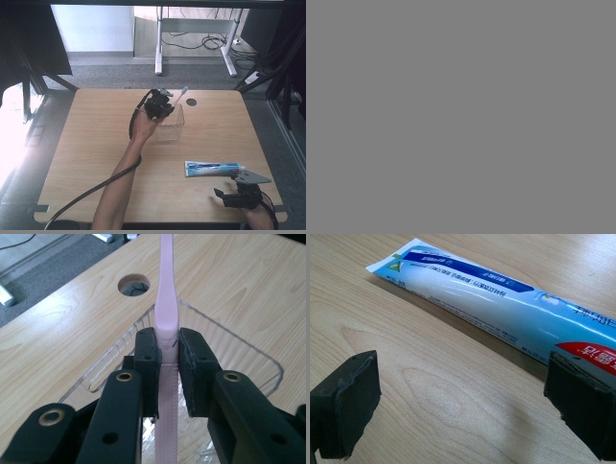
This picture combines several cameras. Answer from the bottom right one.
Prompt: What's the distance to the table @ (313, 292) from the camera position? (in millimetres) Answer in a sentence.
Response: In this image, the depth of the table @ (313, 292) is roughly 158 mm.

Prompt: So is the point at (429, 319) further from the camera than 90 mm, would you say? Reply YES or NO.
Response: YES

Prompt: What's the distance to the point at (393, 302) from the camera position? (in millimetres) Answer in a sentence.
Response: Along the camera's viewing axis, the point at (393, 302) is 158 mm out.

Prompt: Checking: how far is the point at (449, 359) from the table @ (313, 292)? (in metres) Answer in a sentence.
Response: A straight line from the point at (449, 359) to the table @ (313, 292) would be 0.127 m long.

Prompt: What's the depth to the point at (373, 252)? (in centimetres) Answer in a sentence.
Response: From the viewpoint of this photo, the point at (373, 252) is 18.9 cm away.

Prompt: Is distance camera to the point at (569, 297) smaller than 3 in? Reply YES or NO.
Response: NO

